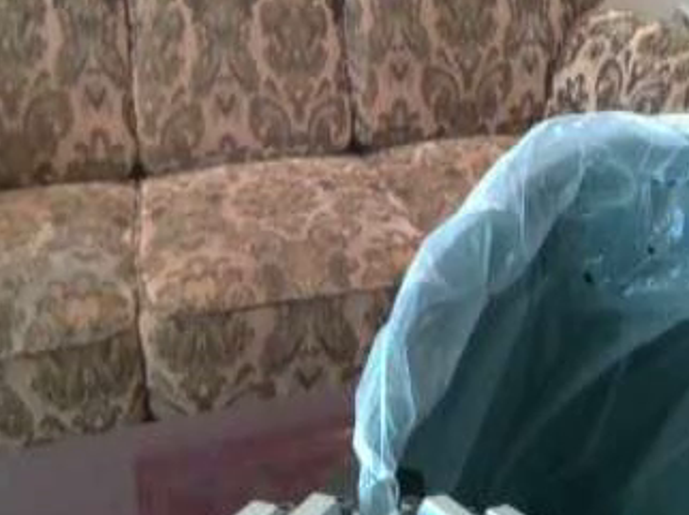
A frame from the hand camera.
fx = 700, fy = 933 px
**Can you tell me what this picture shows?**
A bin lined with a translucent bluish plastic bag stands in front of a patterned brown and tan couch, with pale gripper tips at the bottom edge.

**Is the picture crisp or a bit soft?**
It is a bit soft and grainy, with little fine detail.

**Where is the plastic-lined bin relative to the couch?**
In front of the couch

**What depth would a depth sensor at the camera report for the liner seen at x=668, y=377? Use a full sentence.**
The z-distance from the camera to the liner seen at x=668, y=377 is 295 mm.

**What's the camera's distance to the surface at x=334, y=445? Use a full sentence.**
The scene depth at the surface at x=334, y=445 is 790 mm.

